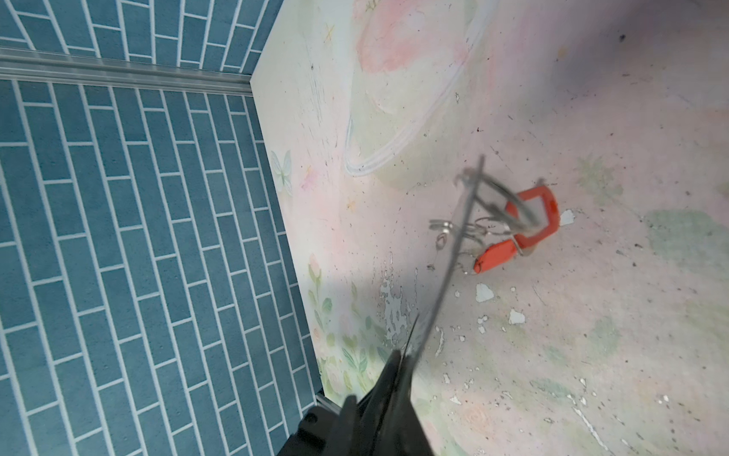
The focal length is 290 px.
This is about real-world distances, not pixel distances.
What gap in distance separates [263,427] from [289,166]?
54.2 cm

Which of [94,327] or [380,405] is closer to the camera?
[380,405]

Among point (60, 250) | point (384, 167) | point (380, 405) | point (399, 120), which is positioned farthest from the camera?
point (60, 250)

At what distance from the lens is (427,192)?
0.316 m

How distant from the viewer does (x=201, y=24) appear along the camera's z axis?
0.545m

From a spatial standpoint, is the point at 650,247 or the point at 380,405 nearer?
the point at 380,405

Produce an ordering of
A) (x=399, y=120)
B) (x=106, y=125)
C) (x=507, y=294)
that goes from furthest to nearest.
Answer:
(x=106, y=125)
(x=399, y=120)
(x=507, y=294)

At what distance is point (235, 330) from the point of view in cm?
63.5

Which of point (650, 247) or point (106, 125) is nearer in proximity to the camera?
point (650, 247)

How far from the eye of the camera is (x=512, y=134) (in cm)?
23.4

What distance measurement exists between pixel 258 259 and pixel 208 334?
17.9 centimetres

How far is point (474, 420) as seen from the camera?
31.3 centimetres

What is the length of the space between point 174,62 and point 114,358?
0.545m

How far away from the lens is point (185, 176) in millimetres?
632

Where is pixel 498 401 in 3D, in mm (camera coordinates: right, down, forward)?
(138, 167, 283)

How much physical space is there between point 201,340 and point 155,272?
0.156 m

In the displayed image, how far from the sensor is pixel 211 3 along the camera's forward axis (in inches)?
20.01

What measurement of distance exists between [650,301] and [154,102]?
0.813 metres

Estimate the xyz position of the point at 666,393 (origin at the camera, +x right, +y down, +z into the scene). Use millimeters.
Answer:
(200, 102, 178)

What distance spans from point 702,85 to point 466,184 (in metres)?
0.152

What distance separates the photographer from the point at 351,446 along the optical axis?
0.219ft

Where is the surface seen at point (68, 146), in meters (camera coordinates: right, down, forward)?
(-0.526, -0.135, 0.541)

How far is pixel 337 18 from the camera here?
0.391m
